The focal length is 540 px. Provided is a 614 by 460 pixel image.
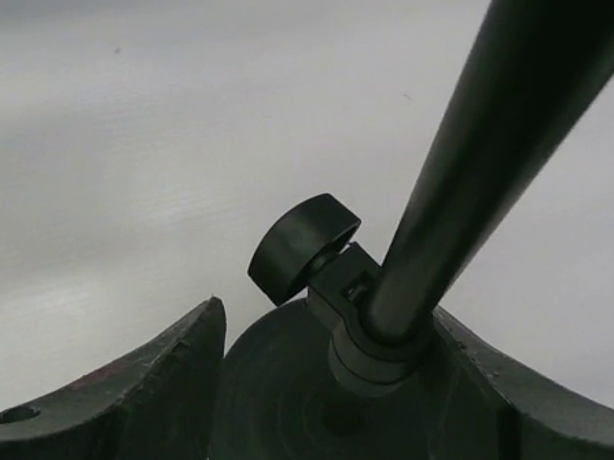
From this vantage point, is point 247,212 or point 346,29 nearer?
point 247,212

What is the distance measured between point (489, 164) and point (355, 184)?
0.773ft

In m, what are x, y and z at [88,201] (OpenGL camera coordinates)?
(-0.114, 0.015, -0.286)

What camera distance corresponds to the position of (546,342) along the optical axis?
0.857ft

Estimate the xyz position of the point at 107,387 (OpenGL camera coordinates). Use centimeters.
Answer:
(-3.2, -2.6, -8.8)

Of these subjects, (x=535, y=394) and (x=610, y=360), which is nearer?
(x=535, y=394)

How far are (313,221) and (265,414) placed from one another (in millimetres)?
135

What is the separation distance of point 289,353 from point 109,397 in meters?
0.16

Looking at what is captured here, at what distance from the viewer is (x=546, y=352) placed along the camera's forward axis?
0.850 feet

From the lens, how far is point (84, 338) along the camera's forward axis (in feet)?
0.83

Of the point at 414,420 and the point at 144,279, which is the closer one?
the point at 414,420

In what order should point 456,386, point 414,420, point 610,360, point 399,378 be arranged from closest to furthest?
point 456,386 → point 399,378 → point 414,420 → point 610,360

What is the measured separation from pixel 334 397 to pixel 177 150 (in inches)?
6.29

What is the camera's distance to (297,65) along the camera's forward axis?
1.097ft

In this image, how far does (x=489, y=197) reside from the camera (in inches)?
2.66

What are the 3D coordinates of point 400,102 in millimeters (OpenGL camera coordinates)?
(57, 77, -325)

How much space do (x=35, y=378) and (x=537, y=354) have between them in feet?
0.78

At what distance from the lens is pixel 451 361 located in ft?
0.34

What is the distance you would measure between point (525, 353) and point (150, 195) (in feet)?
0.68

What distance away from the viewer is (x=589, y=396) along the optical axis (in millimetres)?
250

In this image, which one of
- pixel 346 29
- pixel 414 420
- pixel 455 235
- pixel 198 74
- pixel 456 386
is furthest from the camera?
pixel 346 29

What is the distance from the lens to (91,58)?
0.33 meters

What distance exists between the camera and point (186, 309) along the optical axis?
10.34 inches
